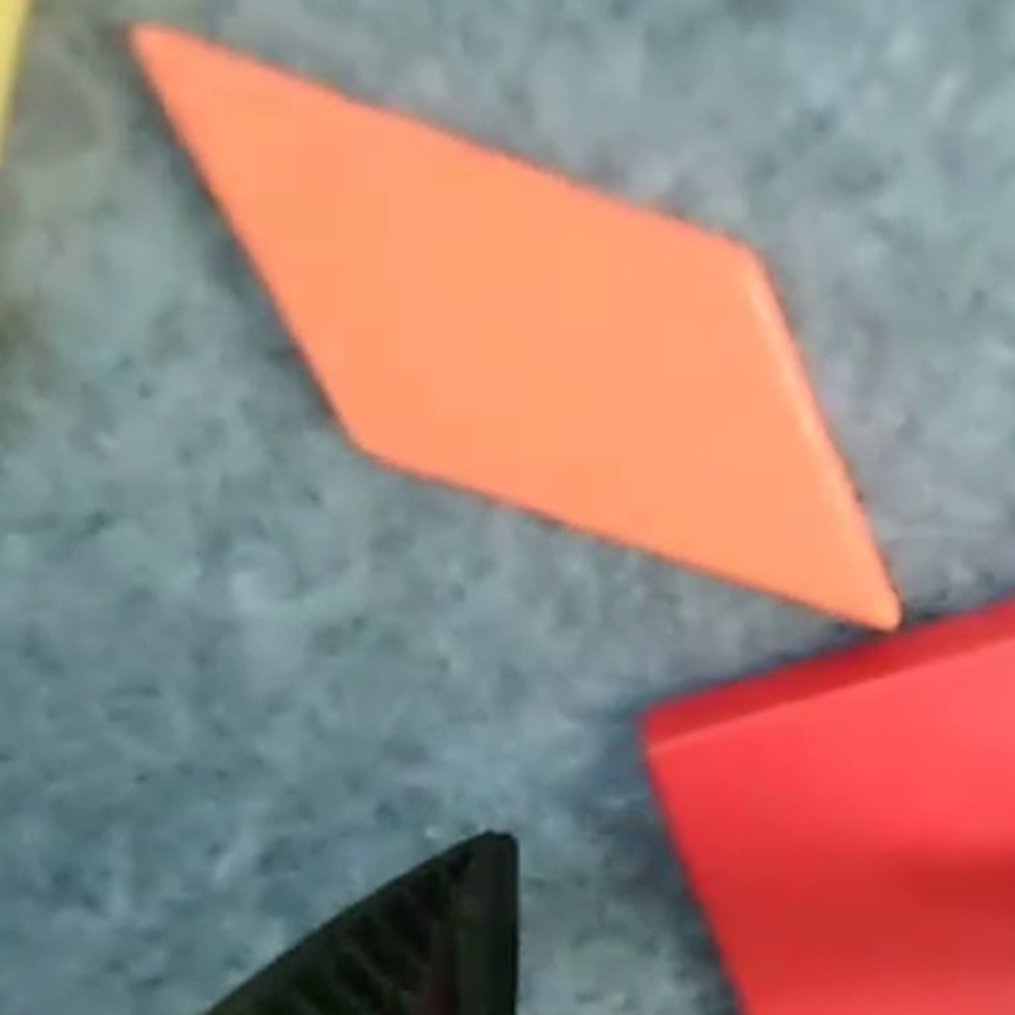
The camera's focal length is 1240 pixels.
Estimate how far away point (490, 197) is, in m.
0.095
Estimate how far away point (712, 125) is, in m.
0.100
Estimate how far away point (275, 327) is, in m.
0.107
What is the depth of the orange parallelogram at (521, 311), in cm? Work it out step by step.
Physical span ~ 2.6 cm
Endpoints: (456, 485), (570, 182)
Span in pixels = sqrt((570 - 456)**2 + (485 - 182)**2) = 324 px
Distance = focal length * physical span / span in pixels = 1240 * 2.6 / 324 = 10.0 cm
